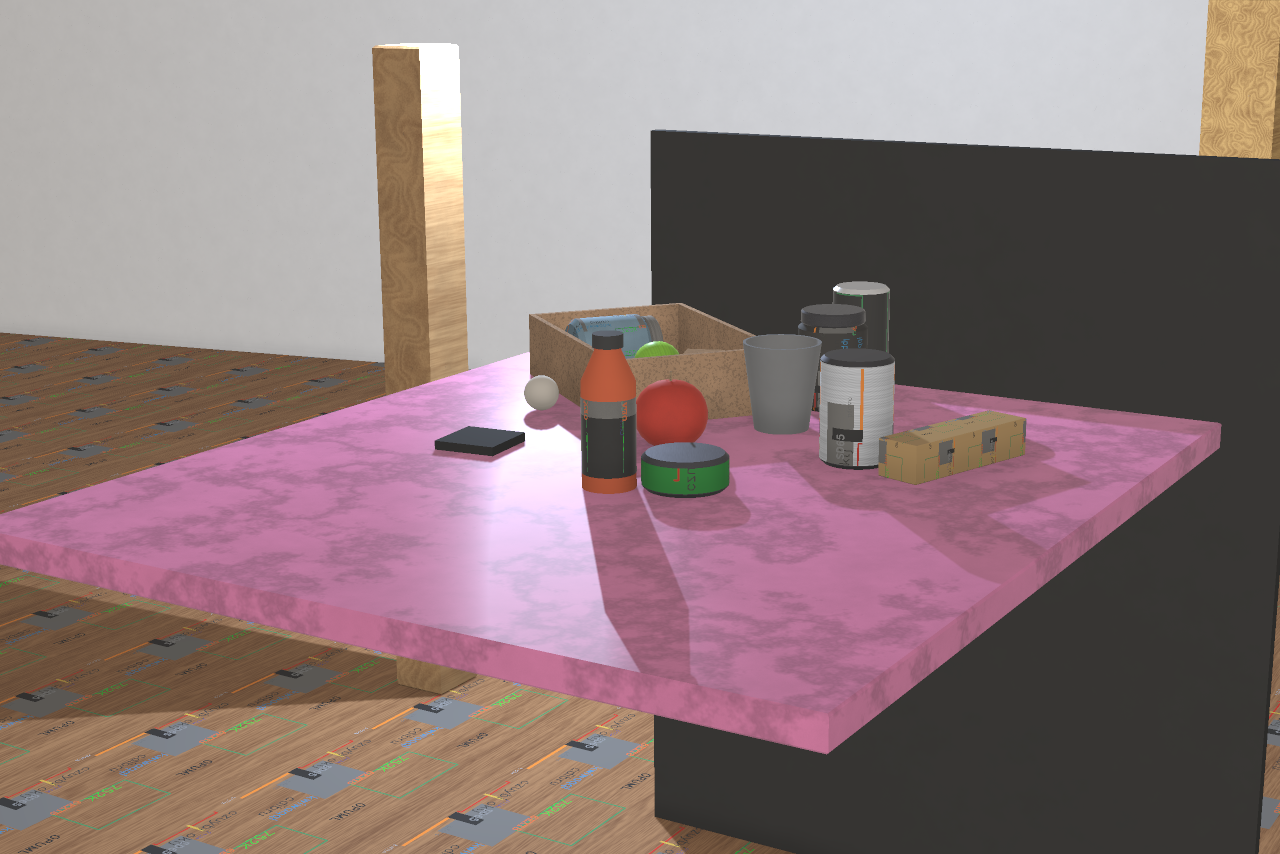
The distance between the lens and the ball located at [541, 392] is 2.16 metres.
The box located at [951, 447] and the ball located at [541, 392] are 0.50 metres apart.
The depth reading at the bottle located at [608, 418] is 1.83 metres.
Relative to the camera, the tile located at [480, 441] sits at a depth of 2.01 metres.
